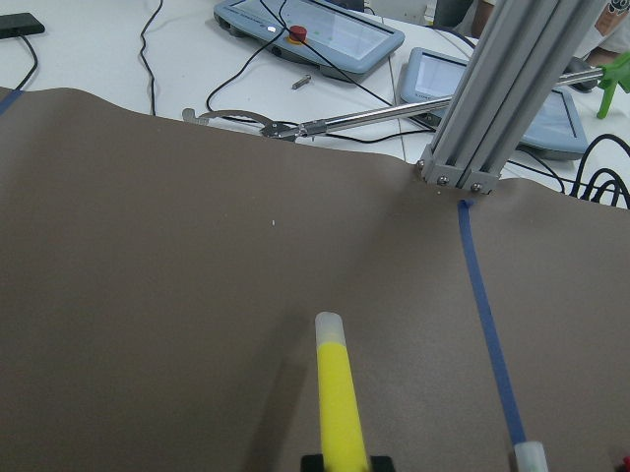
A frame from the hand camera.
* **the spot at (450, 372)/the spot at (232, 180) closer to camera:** the spot at (450, 372)
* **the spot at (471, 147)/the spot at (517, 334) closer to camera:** the spot at (517, 334)
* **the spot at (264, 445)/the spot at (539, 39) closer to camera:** the spot at (264, 445)
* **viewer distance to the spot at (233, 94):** 66.8 cm
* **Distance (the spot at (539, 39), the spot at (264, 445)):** 32.6 cm
